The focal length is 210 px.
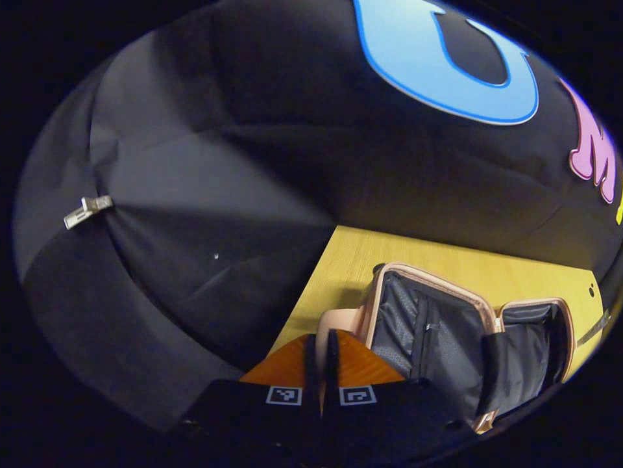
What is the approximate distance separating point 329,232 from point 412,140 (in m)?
0.32

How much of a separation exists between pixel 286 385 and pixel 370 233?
448mm

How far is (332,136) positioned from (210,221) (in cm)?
27.8

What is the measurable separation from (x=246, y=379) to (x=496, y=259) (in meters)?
0.57

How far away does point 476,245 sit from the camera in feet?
1.24

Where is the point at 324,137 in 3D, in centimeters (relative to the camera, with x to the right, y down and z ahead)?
(1.7, -16.2, 28.1)

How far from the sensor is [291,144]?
303mm

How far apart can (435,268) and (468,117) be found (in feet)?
1.12

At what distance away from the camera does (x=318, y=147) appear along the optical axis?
29.9cm

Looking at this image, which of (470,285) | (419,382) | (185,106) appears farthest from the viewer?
(470,285)

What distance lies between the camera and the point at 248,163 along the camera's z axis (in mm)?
338

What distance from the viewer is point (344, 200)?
0.40m

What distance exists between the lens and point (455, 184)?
271 mm

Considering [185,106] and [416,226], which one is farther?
[416,226]

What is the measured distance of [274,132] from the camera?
288 mm

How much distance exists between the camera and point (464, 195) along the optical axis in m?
0.28

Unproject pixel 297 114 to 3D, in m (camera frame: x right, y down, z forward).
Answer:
(-0.024, -0.193, 0.256)

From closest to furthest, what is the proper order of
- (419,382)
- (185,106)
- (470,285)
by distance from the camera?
(419,382), (185,106), (470,285)

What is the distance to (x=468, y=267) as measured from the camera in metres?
0.37

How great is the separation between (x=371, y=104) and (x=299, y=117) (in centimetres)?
10.4

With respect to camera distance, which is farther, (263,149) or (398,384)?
(263,149)

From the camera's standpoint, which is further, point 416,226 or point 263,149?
point 416,226

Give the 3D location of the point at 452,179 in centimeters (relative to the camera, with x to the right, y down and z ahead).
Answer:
(22.0, -10.0, 26.6)
